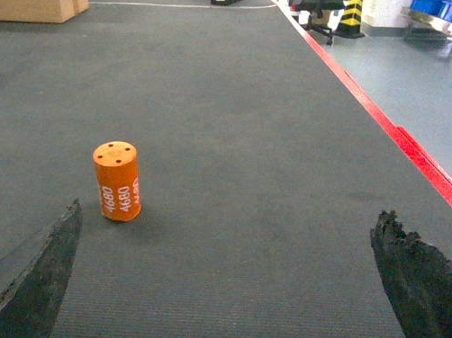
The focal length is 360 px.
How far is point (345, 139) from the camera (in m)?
0.575
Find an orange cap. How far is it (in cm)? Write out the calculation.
Position in the image: (113, 157)
Endpoints: (113, 141), (119, 220)
Size in the image = √((119 − 113)² + (220 − 141)²) = 79 px
True size ≈ 8.7 cm
Distance = focal length × true size / size in the image = 360 × 8.7 / 79 = 39.6 cm
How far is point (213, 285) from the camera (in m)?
0.338
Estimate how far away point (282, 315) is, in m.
0.316
